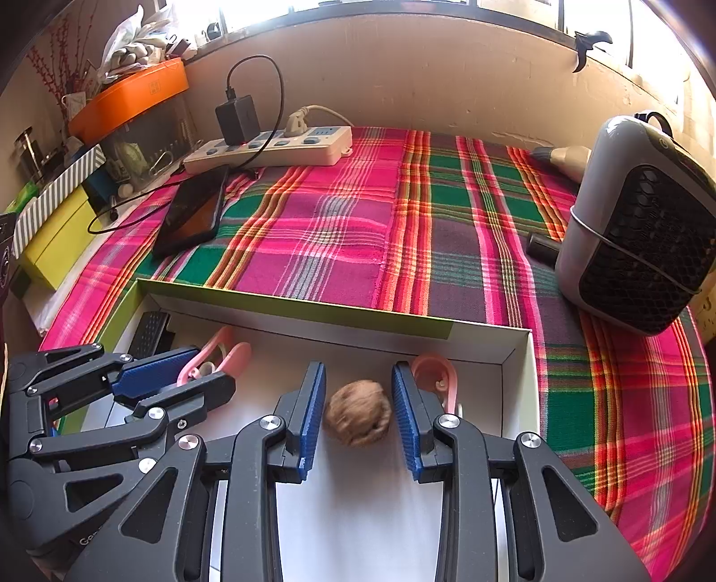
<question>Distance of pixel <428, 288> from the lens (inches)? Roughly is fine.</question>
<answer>7 in.</answer>
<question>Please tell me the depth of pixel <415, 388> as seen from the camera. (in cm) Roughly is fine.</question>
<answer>10 cm.</answer>
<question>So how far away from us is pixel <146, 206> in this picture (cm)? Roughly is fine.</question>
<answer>30 cm.</answer>
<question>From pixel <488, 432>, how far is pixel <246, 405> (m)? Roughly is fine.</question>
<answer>0.12 m.</answer>
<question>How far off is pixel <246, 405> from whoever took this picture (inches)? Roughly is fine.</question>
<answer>5 in.</answer>
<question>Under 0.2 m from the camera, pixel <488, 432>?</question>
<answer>Yes.</answer>
